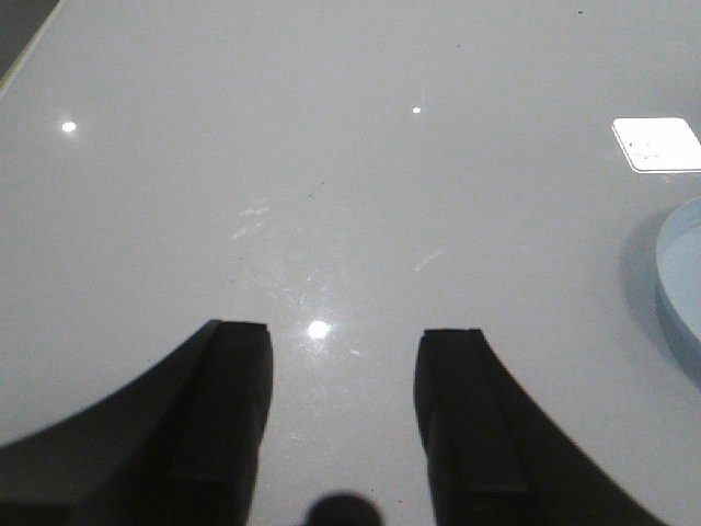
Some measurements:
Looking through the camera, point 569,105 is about 0.514 m away.
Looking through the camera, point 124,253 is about 0.404 m away.
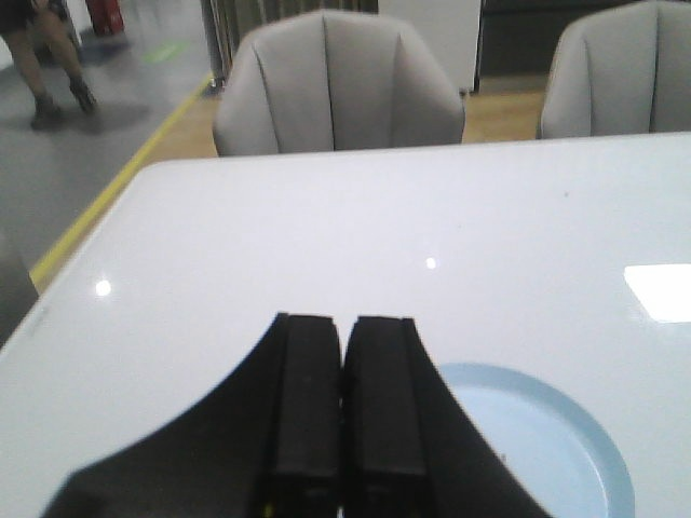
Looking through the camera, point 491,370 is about 0.451 m away.
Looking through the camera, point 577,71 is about 0.964 m away.
